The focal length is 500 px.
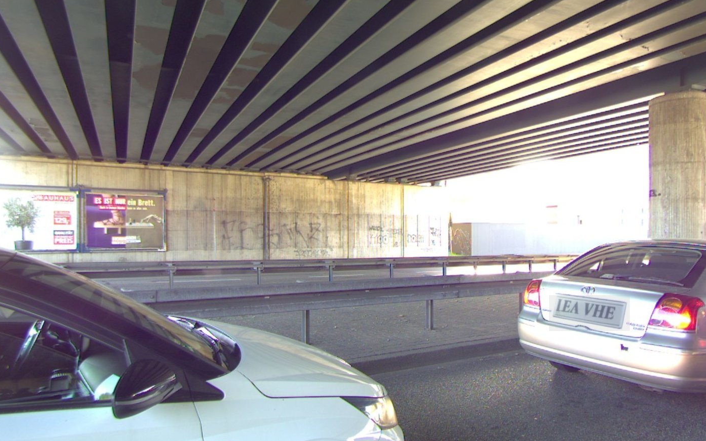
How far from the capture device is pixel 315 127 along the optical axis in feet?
58.9

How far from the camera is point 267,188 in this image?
90.1 feet

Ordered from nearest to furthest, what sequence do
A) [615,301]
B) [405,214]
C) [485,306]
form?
1. [615,301]
2. [485,306]
3. [405,214]

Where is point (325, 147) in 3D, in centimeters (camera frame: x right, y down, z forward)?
(-127, -314, 2215)

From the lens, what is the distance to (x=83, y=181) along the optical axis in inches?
878

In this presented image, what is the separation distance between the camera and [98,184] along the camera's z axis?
22.2 metres

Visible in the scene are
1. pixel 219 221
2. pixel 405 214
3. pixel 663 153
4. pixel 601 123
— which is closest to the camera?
pixel 663 153

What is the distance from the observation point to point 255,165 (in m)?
27.5

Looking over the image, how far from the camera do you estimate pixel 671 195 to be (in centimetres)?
1275

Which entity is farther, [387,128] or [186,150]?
[186,150]

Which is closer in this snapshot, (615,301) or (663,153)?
(615,301)

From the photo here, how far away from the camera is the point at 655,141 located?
512 inches

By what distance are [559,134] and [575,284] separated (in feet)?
56.9

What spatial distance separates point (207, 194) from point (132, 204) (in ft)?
12.2

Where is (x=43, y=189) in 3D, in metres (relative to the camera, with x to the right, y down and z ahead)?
(-13.79, -1.32, 21.36)

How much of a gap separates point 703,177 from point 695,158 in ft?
1.79

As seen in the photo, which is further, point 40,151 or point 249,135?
point 40,151

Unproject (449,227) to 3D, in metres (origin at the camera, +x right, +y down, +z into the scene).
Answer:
(7.45, 0.55, 39.06)

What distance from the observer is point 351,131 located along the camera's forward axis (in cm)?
1898

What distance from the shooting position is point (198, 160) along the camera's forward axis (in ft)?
83.6

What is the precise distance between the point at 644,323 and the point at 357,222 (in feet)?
88.0

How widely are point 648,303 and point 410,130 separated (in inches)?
607

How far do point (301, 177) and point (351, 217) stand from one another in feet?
13.5
